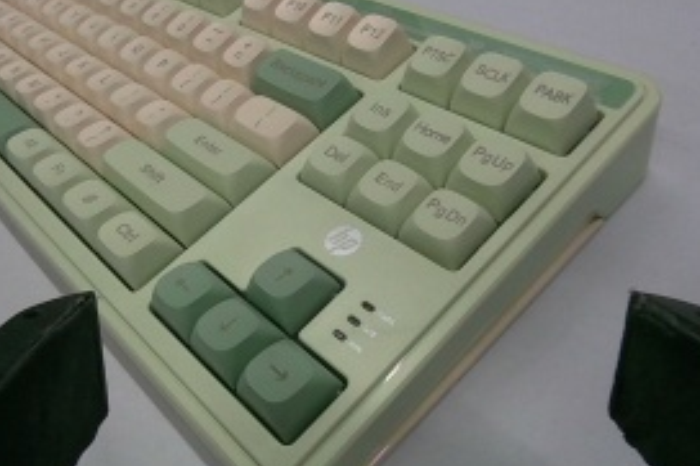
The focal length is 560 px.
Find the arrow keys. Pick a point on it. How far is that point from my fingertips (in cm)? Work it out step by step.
Where the fingertips would meet: pixel (349, 307), depth ≈ 11.2 cm
Arrow keys: pixel (243, 335), depth ≈ 12.9 cm
Ahead = object depth − fingertip depth = 12.9 − 11.2 = 1.7 cm
Right of the fingertips ≈ -2.3 cm
Down from the fingertips ≈ 0.7 cm
Total distance = √(ahead² + right² + down²) = √(1.7² + (-2.3)² + 0.7²) = 2.9 cm
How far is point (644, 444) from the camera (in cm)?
8.4
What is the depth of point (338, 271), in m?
0.142
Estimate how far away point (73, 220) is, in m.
0.171
